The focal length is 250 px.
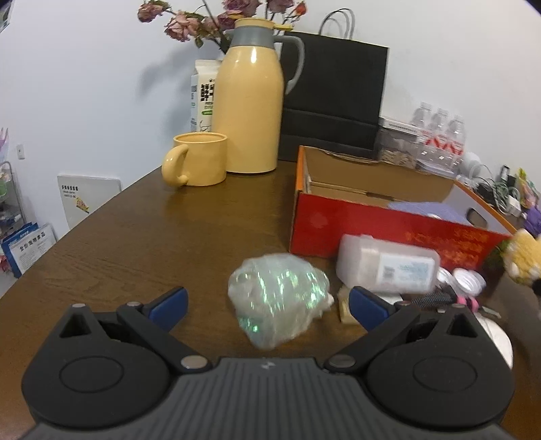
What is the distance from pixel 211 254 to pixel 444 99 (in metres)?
0.761

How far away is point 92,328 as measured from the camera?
6.6cm

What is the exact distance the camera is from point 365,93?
49.6 centimetres

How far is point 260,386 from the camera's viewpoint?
0.050m

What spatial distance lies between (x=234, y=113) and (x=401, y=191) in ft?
1.130

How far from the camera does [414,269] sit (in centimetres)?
18.0

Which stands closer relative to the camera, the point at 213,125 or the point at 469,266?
the point at 469,266

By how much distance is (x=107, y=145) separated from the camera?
76.1 cm

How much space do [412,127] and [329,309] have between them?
1.602 feet

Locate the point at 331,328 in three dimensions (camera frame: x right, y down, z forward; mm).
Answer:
(50, 81, 183)

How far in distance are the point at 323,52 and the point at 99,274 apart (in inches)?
23.58

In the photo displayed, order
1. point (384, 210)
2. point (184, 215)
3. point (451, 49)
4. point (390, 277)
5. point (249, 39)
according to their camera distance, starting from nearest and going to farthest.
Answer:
point (390, 277)
point (384, 210)
point (184, 215)
point (249, 39)
point (451, 49)

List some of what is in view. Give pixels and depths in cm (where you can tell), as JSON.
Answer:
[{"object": "yellow thermos", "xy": [249, 108], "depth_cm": 41.7}, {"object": "clear plastic jar", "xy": [385, 264]}, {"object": "crumpled iridescent plastic wrap", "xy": [277, 298], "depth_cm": 14.3}]

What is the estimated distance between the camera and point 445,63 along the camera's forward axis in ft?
1.590

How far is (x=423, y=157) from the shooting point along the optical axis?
1.956ft

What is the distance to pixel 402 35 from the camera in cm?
47.8

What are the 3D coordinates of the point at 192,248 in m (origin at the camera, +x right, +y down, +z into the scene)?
(-0.082, 0.024, 0.259)

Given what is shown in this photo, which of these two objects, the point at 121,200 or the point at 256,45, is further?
the point at 256,45
